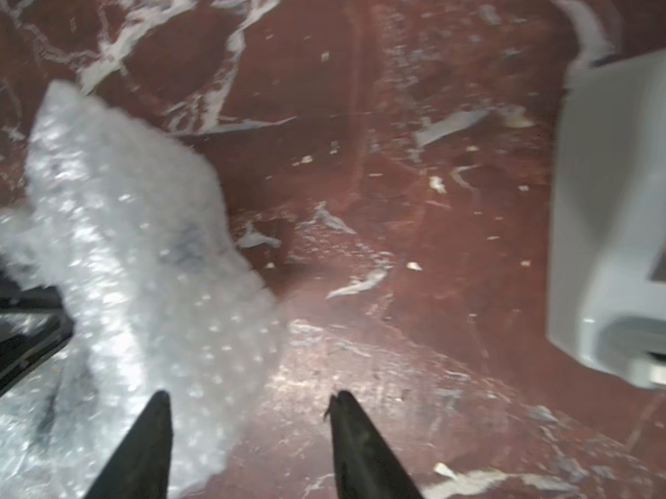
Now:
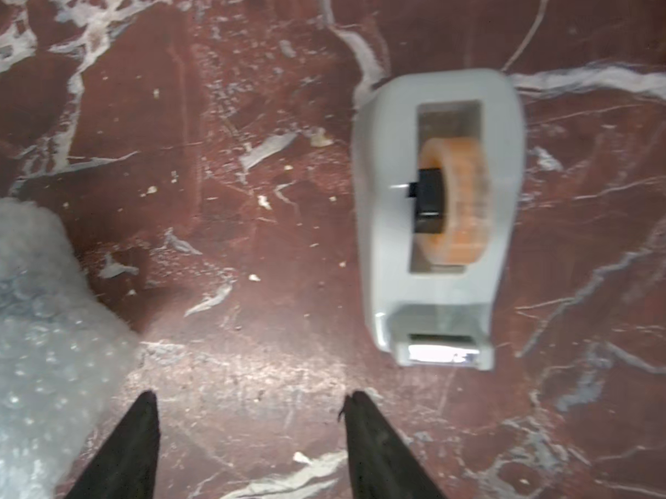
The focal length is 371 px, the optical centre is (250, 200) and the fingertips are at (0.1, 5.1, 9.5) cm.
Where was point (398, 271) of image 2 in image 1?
[634, 276]
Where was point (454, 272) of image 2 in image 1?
out of view
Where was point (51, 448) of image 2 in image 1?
[231, 414]
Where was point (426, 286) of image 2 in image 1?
out of view
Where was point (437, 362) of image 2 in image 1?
out of view
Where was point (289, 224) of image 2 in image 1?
[465, 211]
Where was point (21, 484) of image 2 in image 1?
[204, 446]
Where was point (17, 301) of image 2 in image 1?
[208, 253]
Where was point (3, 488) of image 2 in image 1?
[190, 447]
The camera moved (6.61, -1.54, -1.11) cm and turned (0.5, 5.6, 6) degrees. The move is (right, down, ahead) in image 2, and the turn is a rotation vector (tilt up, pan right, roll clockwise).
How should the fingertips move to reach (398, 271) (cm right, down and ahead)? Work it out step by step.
Same point in image 1: (634, 276)
Lens distortion: small
Without the rotation = (634, 276) rotated by (-0.5, -5.6, -6) degrees = (571, 237)
Disparity in x = 571 - 398 = 173 px
Pixels from centre = 571 - 250 = 321 px
Depth = (focal length × move right - pixels from centre × move ahead) / disparity = (371 × 6.61 - 321 × (-1.11)) / 173 = (2452.31 - (-356.31)) / 173 = 2808.62 / 173 = 16.2 cm
Right of the camera ≈ 6.5 cm
Down from the camera ≈ 2.9 cm
Offset = (right, down, depth) - fingertips = (6.5, 2.9, 16.2) - (0.1, 5.1, 9.5) = (6.4, -2.2, 6.7) cm
If I closed now, would that point be between the fingertips? no
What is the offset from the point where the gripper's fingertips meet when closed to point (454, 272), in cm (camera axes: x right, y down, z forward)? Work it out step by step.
Same point in image 1: out of view, so can't triangulate
Estimated depth ≈ 15.7 cm
Right of the camera ≈ 8.7 cm
Down from the camera ≈ 2.9 cm
Offset = (right, down, depth) - fingertips = (8.7, 2.9, 15.7) - (0.1, 5.1, 9.5) = (8.6, -2.2, 6.2) cm
If I closed now, would that point be between the fingertips? no
